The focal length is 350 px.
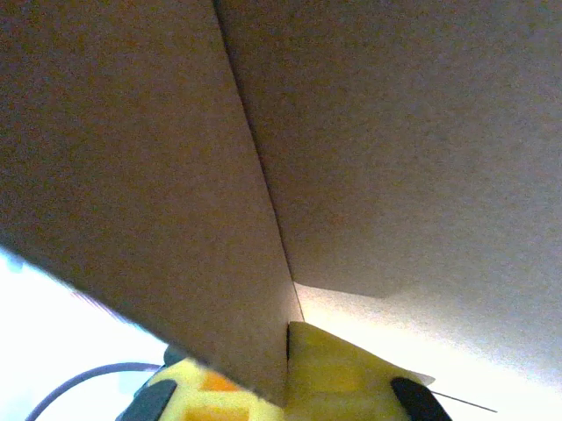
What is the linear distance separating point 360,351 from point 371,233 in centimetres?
2.5

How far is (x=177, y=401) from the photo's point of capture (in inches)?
2.26

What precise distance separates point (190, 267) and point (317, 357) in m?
0.04

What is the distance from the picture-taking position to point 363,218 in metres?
0.07

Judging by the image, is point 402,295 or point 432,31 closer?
point 432,31

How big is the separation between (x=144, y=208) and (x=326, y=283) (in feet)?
0.24

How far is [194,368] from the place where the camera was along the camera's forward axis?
0.07m

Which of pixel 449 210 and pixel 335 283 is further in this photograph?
pixel 335 283

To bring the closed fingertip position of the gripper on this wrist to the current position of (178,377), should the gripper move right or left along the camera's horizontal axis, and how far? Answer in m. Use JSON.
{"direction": "left", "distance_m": 0.020}

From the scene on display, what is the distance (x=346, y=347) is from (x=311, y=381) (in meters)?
0.01

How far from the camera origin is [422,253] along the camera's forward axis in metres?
0.07

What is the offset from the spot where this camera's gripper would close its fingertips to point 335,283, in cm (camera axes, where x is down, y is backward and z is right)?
(-1.5, -0.3, 1.5)

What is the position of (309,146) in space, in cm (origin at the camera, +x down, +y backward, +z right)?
(-1.1, -6.1, 0.6)

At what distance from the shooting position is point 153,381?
6.3 centimetres

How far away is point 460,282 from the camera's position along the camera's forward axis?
7.1 cm

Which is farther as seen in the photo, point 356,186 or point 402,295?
point 402,295

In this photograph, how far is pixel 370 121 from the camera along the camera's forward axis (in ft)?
0.17

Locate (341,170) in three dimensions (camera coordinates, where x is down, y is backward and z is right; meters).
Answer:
(-0.007, -0.062, 0.012)

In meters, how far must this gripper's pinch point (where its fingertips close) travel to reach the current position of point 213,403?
0.04

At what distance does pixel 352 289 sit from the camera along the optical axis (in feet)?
0.31

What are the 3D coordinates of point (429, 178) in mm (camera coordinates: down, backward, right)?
(-5, -54, 24)

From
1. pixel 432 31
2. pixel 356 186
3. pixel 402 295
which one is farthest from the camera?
pixel 402 295

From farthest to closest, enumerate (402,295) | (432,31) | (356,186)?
1. (402,295)
2. (356,186)
3. (432,31)

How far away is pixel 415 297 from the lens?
84mm
